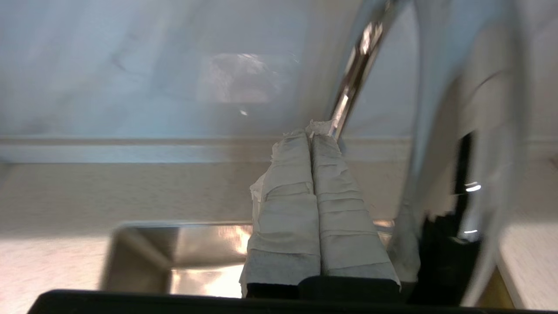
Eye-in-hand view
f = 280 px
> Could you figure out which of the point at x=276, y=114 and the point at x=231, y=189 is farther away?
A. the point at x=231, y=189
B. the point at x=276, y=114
A.
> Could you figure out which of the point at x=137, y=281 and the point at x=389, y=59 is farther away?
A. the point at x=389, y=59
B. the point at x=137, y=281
B.
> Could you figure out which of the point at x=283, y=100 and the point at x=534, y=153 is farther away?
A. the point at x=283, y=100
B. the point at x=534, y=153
B.
